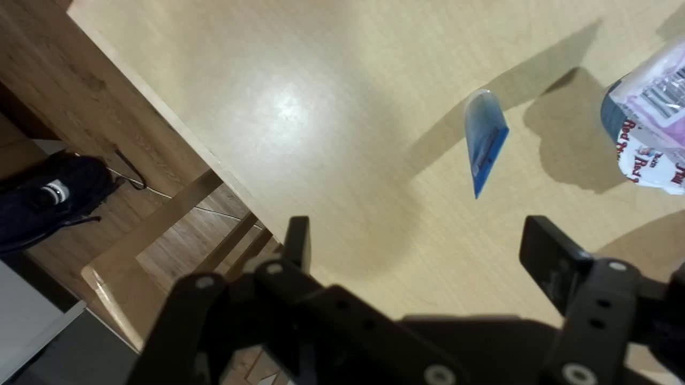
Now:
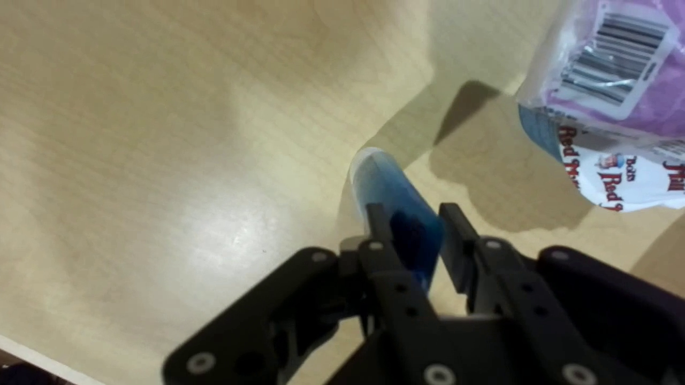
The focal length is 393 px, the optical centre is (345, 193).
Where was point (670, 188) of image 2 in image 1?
[672, 180]
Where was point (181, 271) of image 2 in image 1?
[321, 126]
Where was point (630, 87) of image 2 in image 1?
[677, 111]
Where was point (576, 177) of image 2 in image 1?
[620, 153]
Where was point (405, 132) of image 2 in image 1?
[518, 86]
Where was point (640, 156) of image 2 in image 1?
[664, 154]
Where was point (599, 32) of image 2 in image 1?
[677, 72]
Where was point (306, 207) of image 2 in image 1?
[426, 113]
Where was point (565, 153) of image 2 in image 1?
[621, 136]
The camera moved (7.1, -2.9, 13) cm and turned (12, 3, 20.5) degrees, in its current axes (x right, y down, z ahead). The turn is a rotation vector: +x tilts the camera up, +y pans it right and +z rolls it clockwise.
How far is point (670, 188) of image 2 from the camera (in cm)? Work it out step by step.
Same point in image 1: (672, 180)
Lens distortion: small
Without the rotation = (672, 180) rotated by (-12, -3, -20.5) degrees = (625, 155)
Parallax in x = 625 - 670 = -45 px
Pixels from centre = 625 - 345 = 280 px
Depth = (focal length * move right - pixels from centre * move ahead) / parallax = (393 * 7.1 - 280 * 13) / (-45) = (2790.3 - 3640) / (-45) = -849.7 / (-45) = 18.9 cm
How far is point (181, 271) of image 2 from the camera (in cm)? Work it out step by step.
Same point in image 1: (321, 126)
Lens distortion: small
Without the rotation = (321, 126) rotated by (-12, -3, -20.5) degrees = (294, 223)
Parallax in x = 294 - 181 = 113 px
Pixels from centre = 294 - 345 = -51 px
Depth = (focal length * move right - pixels from centre * move ahead) / parallax = (393 * 7.1 - (-51) * 13) / 113 = (2790.3 - (-663)) / 113 = 3453.3 / 113 = 30.6 cm
